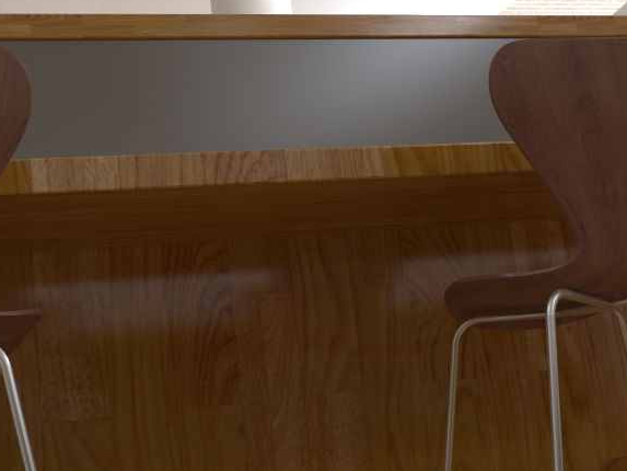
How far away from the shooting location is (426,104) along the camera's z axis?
2.03 metres

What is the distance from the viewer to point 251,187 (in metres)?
1.39

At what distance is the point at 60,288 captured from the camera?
1706 millimetres

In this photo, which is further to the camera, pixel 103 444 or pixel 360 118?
pixel 360 118

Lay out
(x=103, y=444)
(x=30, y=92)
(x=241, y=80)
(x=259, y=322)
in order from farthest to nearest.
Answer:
(x=241, y=80) > (x=259, y=322) > (x=103, y=444) > (x=30, y=92)

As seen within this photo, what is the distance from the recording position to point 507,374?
191 cm

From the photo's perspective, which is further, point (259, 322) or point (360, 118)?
point (360, 118)

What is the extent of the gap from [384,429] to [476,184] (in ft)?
1.76

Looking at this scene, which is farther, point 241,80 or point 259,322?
point 241,80

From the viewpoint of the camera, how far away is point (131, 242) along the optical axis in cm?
171

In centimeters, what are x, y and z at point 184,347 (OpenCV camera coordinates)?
(-23, 20, 175)

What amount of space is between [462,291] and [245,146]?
0.65m

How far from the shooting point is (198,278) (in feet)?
5.83

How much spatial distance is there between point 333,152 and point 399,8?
620cm

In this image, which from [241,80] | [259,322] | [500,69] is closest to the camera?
[500,69]

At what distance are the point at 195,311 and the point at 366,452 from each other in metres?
0.41

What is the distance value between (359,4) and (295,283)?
228 inches

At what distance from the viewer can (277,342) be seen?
1797 millimetres

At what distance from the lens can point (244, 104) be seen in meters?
1.92

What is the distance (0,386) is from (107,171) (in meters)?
0.54

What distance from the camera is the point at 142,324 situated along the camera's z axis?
173 cm

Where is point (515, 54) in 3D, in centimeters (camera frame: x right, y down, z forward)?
(26, -24, 128)

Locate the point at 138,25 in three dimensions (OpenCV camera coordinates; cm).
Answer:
(-34, -41, 188)
